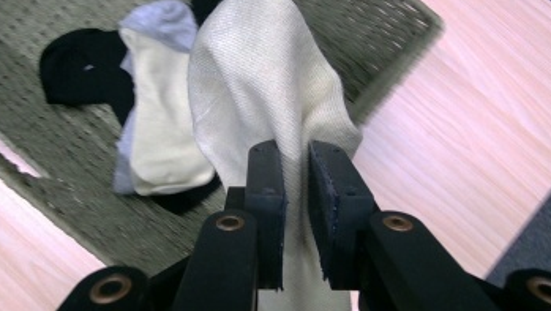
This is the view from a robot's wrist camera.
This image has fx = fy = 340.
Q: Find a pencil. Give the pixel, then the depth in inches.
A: Not in view
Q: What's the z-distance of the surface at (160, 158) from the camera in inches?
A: 11.7
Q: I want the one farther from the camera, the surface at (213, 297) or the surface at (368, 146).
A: surface at (368, 146)
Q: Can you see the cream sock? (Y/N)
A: Y
